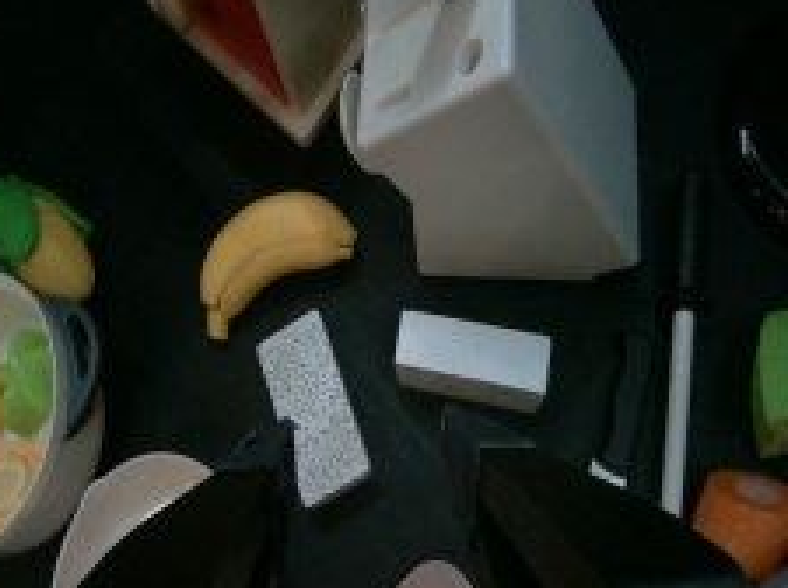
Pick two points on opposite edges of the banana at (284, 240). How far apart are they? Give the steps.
Real span ≈ 8.6 cm
Edge pixels: (200, 296), (335, 208)
Apparent span = sqrt((335 - 200)^2 + (296 - 208)^2) = 161 px
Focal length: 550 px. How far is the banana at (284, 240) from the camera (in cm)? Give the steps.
Depth = focal length * real span / apparent span = 550 * 8.6 / 161 = 29.4 cm
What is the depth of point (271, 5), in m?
0.275
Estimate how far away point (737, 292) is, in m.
0.268
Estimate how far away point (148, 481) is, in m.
0.298
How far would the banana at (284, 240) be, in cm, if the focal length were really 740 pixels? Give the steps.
Depth = focal length * real span / apparent span = 740 * 8.6 / 161 = 39.5 cm
